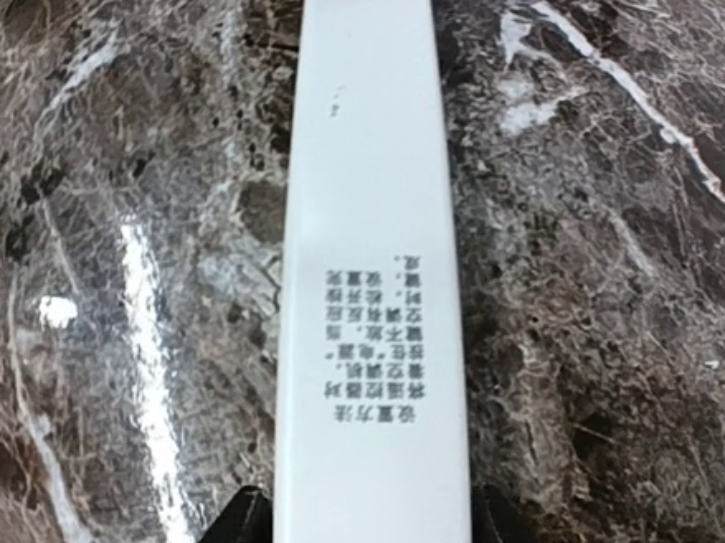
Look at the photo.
(1) i need the depth for the point at (491, 243)
[centimeters] Reply in plain English.
Solution: The point at (491, 243) has a depth from the camera of 12 centimeters.
(2) Checking: how far is the point at (9, 309) from my camera right now, in centimeters? Reply in plain English.
Solution: The point at (9, 309) sits 12 centimeters from the camera.
(3) the depth at the point at (301, 484), in centimeters? Reply in plain English.
Solution: The point at (301, 484) is at a depth of 8 centimeters.
